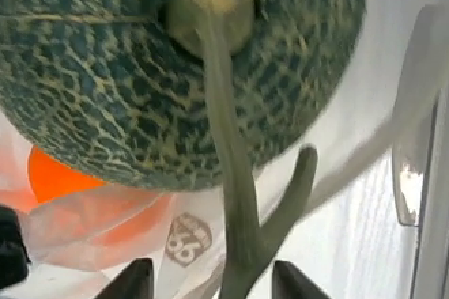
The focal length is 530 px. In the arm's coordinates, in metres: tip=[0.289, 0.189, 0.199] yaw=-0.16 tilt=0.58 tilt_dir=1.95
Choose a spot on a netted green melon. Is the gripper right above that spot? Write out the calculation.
Netted green melon: pixel (71, 60)
Going straight down, the gripper lands at: (315, 123)
Gap right in the image ≈ -0.031 m
Gap up in the image ≈ 0.058 m
Image right, in the arm's axes = (cos(yaw), sin(yaw)) = (cos(-0.16), sin(-0.16)) = (0.987, -0.159)
Image up, in the arm's axes = (-sin(yaw), cos(yaw)) = (0.159, 0.987)
Move = gap right × image right + gap up × image up = -0.031 × (0.987, -0.159) + 0.058 × (0.159, 0.987) = (-0.021, 0.062) m
New position = tip + move = (0.289, 0.189) + (-0.021, 0.062) = (0.268, 0.251) m
Distance to move = √((-0.021)² + 0.062²) = 0.065 m
Lined up (within 0.02 m)? 0.065 ≥ 0.02, so no
